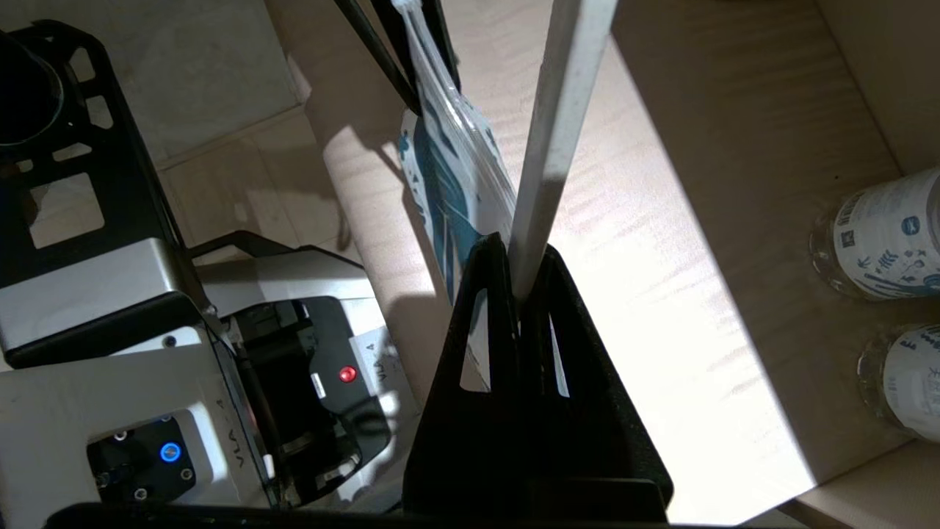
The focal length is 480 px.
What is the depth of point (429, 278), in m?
0.287
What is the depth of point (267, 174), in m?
1.043
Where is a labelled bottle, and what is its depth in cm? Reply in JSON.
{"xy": [872, 237], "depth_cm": 25.2}
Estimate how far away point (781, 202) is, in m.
0.304
